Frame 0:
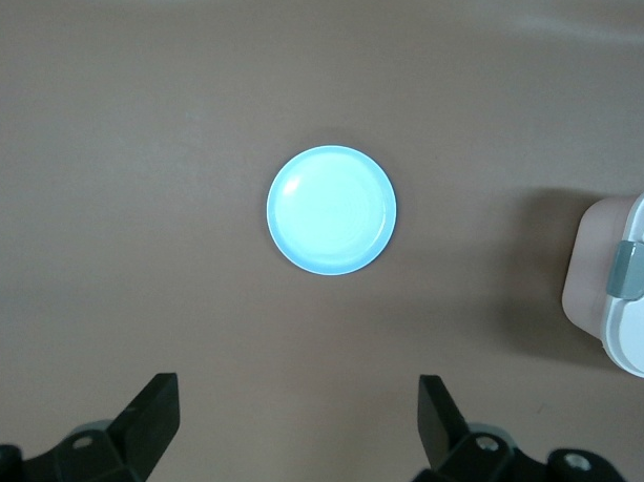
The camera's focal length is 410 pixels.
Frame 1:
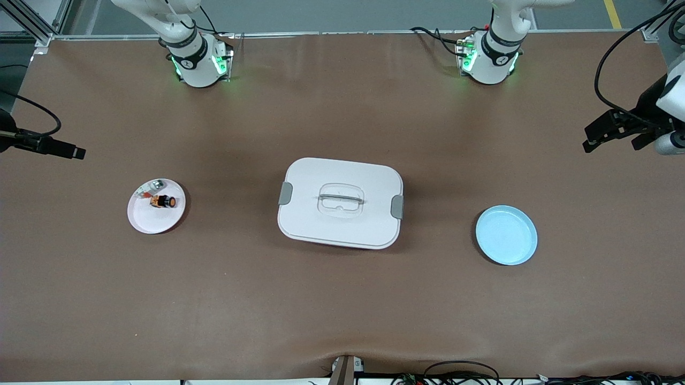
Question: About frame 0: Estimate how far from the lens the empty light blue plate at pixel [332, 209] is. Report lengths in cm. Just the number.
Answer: 59.8

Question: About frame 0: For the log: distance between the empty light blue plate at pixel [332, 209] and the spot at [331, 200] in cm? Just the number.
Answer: 1.4

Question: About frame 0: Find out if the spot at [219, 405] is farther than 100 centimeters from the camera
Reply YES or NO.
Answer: NO

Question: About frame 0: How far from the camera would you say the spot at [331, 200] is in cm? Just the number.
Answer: 59.7

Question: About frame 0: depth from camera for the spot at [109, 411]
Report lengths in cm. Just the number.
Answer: 63.4

